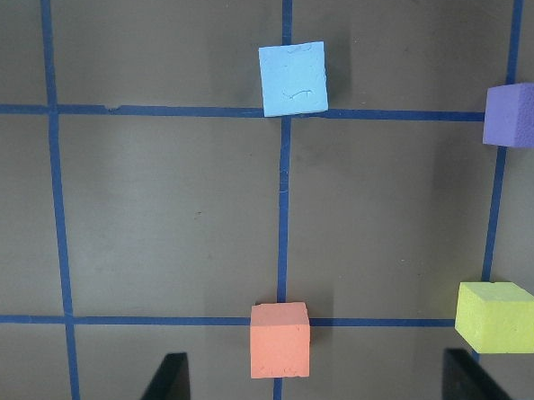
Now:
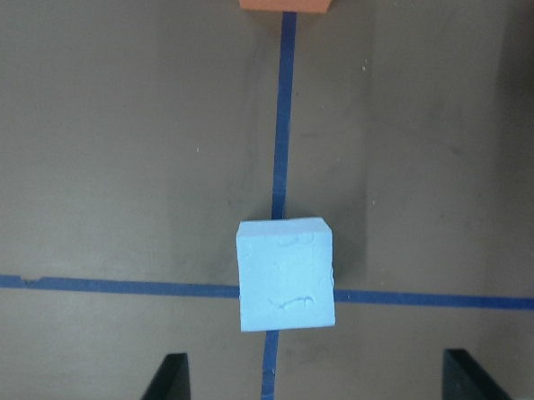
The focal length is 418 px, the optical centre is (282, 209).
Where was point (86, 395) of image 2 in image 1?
[154, 194]
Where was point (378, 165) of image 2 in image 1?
[357, 12]
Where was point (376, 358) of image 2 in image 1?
[361, 161]
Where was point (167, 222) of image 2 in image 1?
[208, 61]
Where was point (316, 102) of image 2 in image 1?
out of view
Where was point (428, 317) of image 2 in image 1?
[398, 129]
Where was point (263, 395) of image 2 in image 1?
[281, 192]
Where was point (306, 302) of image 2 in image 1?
[307, 93]
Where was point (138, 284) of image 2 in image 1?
[189, 108]
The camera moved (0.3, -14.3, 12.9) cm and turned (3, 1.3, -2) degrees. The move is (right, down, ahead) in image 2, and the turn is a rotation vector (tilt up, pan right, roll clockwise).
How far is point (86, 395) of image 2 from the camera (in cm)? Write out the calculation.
Match in image 1: (154, 194)
Lens distortion: small
Corrected for the turn = (154, 194) rotated by (-3, -1.3, 2) degrees = (144, 211)
Shift in y = 211 − 395 = -184 px
Pixels from centre = 211 − 209 = 2 px
Depth = (focal length × move down − pixels from centre × move ahead) / shift = (418 × (-14.3) − 2 × 12.9) / (-184) = (-5977.4 − 25.8) / (-184) = -6003.2 / (-184) = 32.6 cm
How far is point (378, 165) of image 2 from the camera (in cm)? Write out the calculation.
Match in image 1: (357, 12)
Lens distortion: small
Corrected for the turn = (357, 12) rotated by (-3, -1.3, 2) degrees = (352, 41)
Shift in y = 41 − 165 = -124 px
Pixels from centre = 41 − 209 = -168 px
Depth = (focal length × move down − pixels from centre × move ahead) / shift = (418 × (-14.3) − (-168) × 12.9) / (-124) = (-5977.4 − (-2167.2)) / (-124) = -3810.2 / (-124) = 30.7 cm
